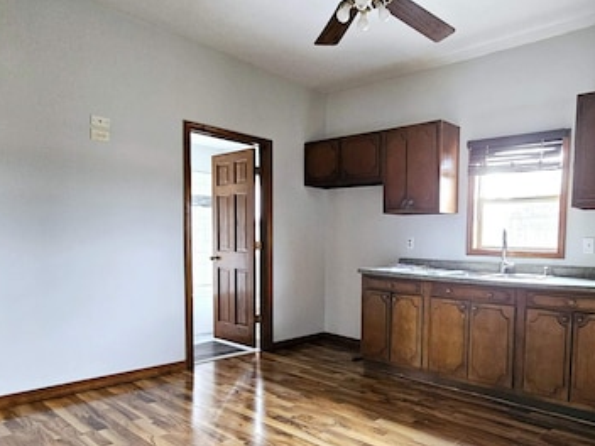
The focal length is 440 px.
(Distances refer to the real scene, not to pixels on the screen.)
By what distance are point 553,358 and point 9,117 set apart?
12.7 feet

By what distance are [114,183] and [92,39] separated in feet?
3.34

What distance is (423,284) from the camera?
3398mm

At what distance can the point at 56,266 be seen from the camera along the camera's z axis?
3504 mm

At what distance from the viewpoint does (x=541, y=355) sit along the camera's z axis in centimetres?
263

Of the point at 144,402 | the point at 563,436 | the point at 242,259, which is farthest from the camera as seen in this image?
the point at 242,259

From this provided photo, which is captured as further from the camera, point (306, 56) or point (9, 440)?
point (306, 56)

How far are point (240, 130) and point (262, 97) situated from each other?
44 centimetres

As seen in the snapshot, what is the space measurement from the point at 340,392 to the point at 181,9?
3.05 metres

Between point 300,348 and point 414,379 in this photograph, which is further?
point 300,348

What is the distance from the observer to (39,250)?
3.45 m

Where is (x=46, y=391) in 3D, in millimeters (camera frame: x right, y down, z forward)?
(-1682, 1199, 3415)

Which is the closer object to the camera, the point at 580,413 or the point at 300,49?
the point at 580,413

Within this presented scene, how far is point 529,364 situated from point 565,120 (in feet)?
6.08

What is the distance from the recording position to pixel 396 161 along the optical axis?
4.03 metres

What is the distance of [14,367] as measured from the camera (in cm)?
333

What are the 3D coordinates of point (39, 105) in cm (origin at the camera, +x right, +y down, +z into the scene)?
(-166, -75, 352)

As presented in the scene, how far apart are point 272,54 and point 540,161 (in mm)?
2511

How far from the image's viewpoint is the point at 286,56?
4.27 meters

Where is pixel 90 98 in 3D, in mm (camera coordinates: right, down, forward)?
(-1423, -865, 3717)

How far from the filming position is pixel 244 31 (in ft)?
12.6

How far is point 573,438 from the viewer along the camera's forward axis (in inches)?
88.3

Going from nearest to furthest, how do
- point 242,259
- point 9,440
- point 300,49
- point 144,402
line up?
point 9,440 → point 144,402 → point 300,49 → point 242,259
